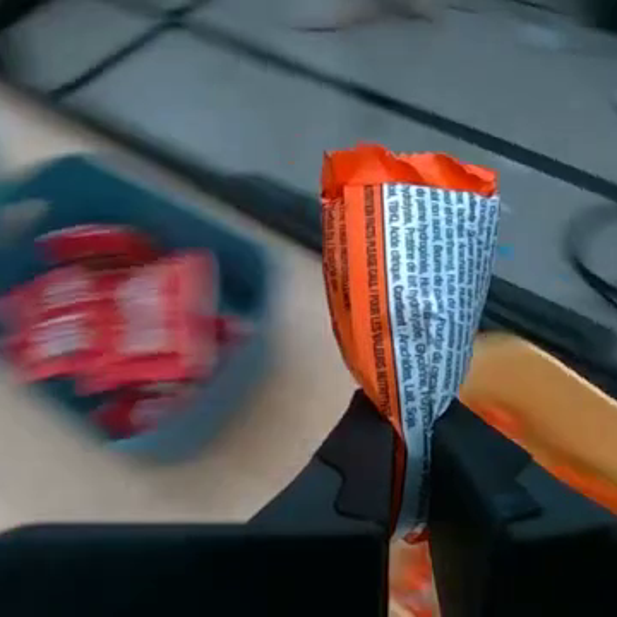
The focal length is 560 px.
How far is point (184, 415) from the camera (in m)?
0.275
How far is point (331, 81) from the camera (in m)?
1.941
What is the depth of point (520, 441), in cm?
32.6
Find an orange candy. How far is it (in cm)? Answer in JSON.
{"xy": [408, 281], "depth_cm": 9.0}
